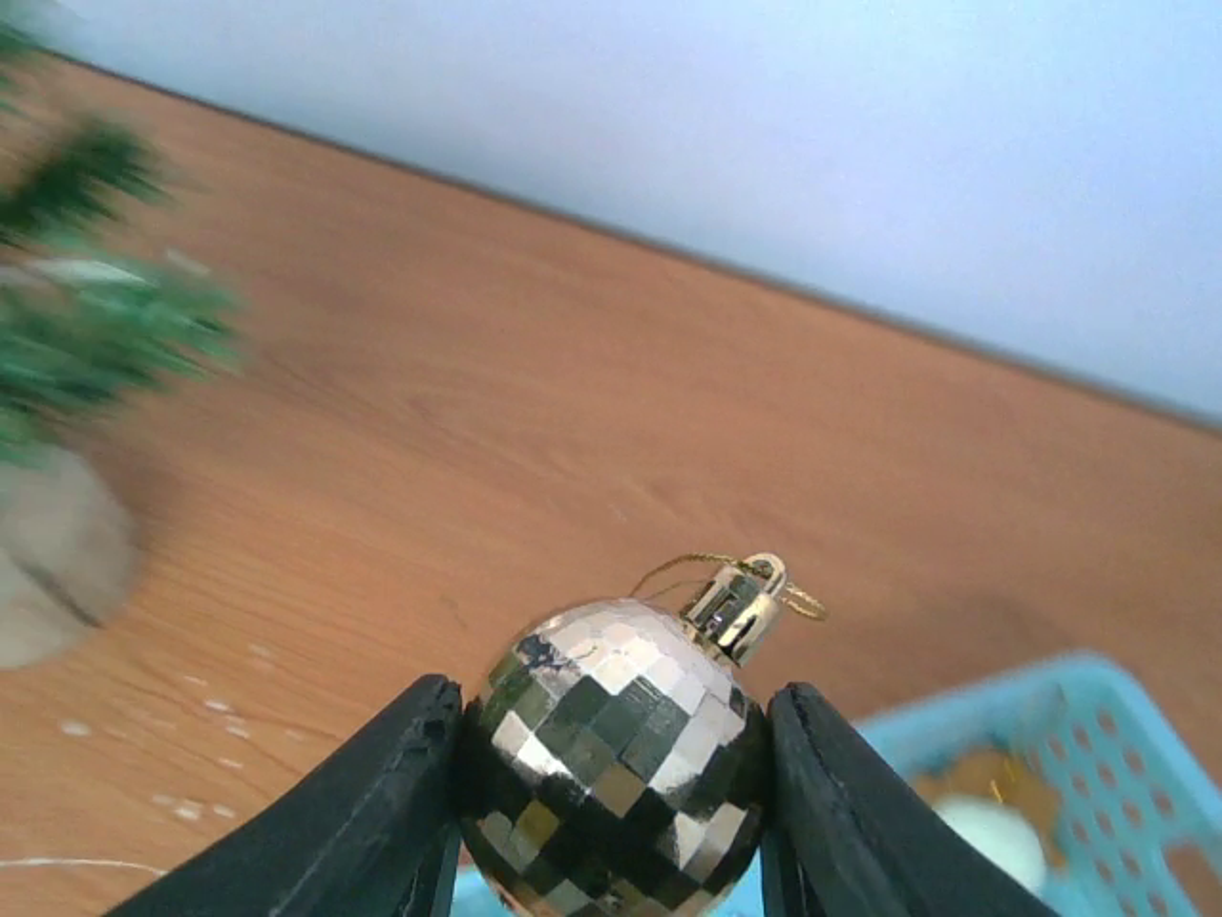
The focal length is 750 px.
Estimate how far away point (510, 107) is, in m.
0.529
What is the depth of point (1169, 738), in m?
0.266
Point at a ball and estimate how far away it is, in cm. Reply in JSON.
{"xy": [613, 774], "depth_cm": 7.8}
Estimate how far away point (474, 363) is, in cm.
45.2
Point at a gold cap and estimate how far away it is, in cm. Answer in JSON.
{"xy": [732, 612], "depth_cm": 9.1}
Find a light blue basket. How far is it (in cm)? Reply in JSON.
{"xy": [1075, 715], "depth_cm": 29.2}
